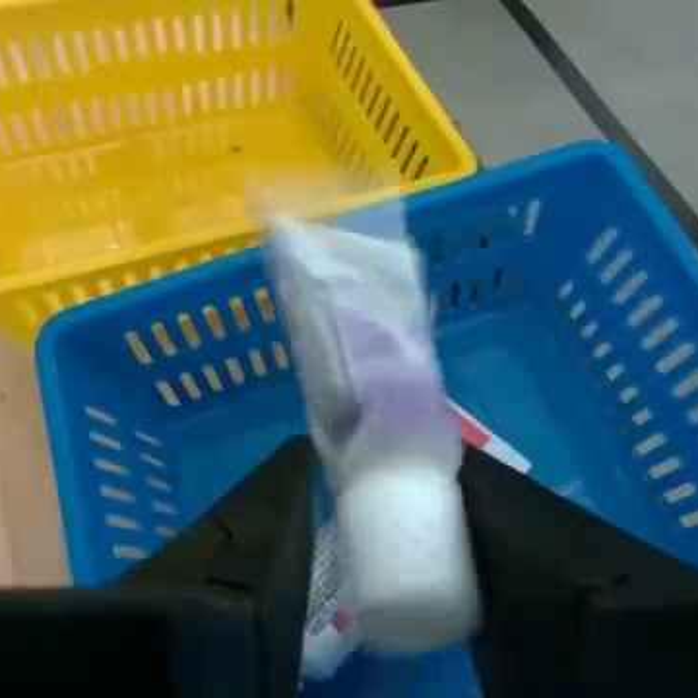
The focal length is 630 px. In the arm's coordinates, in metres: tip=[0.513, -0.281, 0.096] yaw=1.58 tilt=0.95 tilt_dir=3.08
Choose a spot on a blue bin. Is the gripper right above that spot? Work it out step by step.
Blue bin: pixel (617, 390)
Spot straight below the gripper: (372, 460)
Gap right in the picture ≈ 0.081 m
Gap up in the picture ≈ 0.044 m
Picture right, in the arm's axes = (cos(yaw), sin(yaw)) = (cos(1.58), sin(1.58)) = (-0.009, 1.000)
Picture up, in the arm's axes = (-sin(yaw), cos(yaw)) = (-1.000, -0.009)
Move = gap right * picture right + gap up * picture up = 0.081 * (-0.009, 1.000) + 0.044 * (-1.000, -0.009) = (-0.045, 0.081) m
Goal = tip + move = (0.513, -0.281) + (-0.045, 0.081) = (0.468, -0.200) m
Distance to move = sqrt((-0.045)^2 + 0.081^2) = 0.093 m
Lined up (within 0.02 m)? 0.093 >= 0.02, so no
